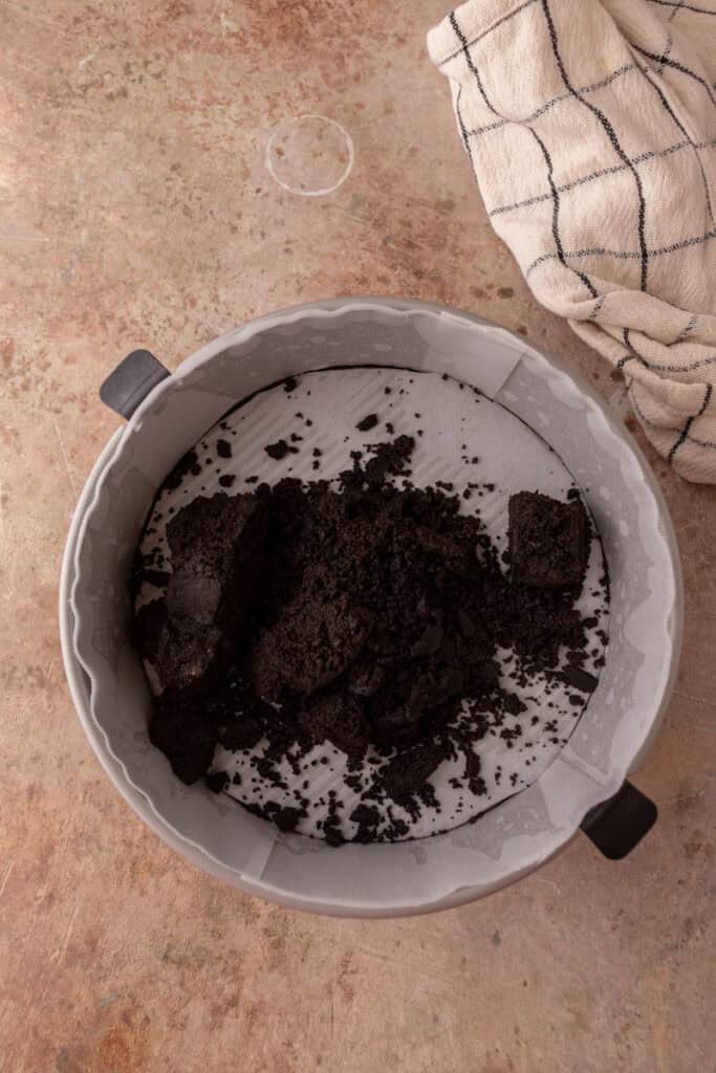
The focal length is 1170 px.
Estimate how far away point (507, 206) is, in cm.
46.5
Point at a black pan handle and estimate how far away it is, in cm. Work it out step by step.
Position in the image: (620, 822)
Endpoints: (595, 846), (647, 797)
Size in the image = √((647 - 595)² + (846 - 797)²) = 71 px
Actual size ≈ 2.5 cm
Depth = focal length · actual size / size in the image = 1170 · 2.5 / 71 = 41.2 cm
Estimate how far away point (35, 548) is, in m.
0.49
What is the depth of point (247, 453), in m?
0.48
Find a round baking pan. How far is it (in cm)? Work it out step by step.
Position in the image: (516, 817)
Endpoints: (103, 397), (653, 817)
Size in the image = √((653 - 103)² + (817 - 397)²) = 692 px
Actual size ≈ 26.1 cm
Depth = focal length · actual size / size in the image = 1170 · 26.1 / 692 = 44.1 cm
